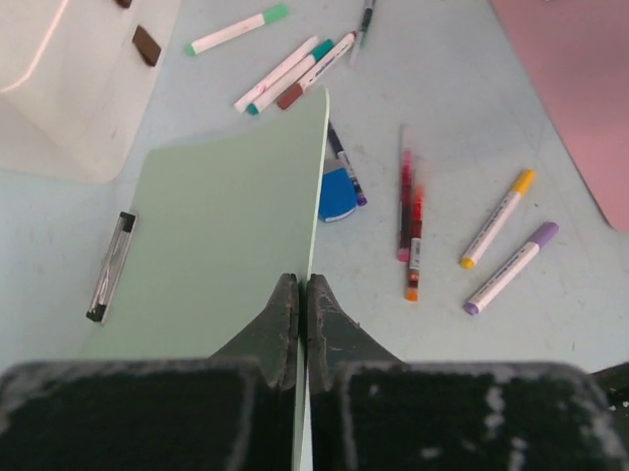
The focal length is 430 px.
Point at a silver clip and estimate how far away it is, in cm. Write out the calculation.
Position in the image: (119, 245)
Edge pixels: (94, 320), (129, 214)
Size in the image = √((129 - 94)² + (320 - 214)²) = 112 px
Physical size ≈ 10.0 cm
Depth = focal length · physical size / size in the image = 430 · 10.0 / 112 = 38.4 cm
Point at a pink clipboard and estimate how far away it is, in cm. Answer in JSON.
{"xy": [615, 47], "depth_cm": 47.8}
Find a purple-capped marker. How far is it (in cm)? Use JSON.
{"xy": [548, 229], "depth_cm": 40.6}
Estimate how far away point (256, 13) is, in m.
0.495
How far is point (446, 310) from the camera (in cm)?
39.2
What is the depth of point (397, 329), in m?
0.387
